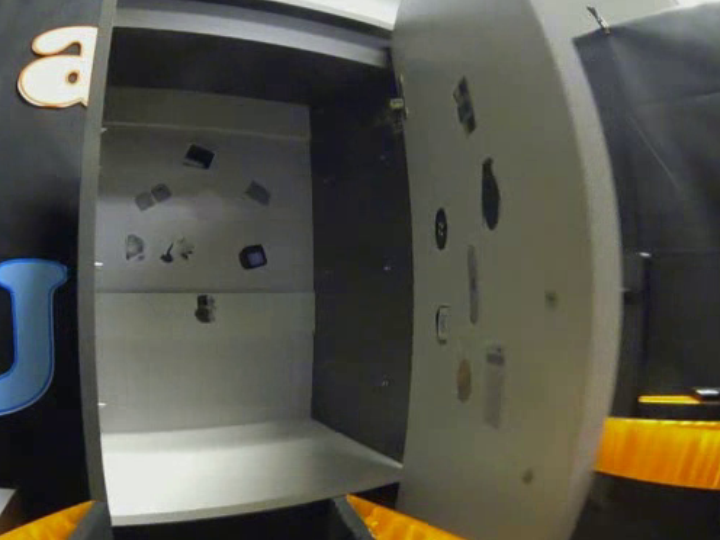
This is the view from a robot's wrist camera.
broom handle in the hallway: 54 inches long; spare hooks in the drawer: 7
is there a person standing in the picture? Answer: no, nobody's in view.
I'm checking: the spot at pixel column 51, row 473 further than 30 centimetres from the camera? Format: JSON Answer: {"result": true}
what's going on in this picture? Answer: it's a view into an empty, open cabinet with small stickers on its back and door, with big letter shapes on the dark surface to the left and orange gripper parts at the bottom.
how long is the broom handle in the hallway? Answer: 54 inches
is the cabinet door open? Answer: yes, it's swung open to the right.
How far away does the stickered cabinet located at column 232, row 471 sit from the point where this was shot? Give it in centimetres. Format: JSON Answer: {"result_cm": 48.4}
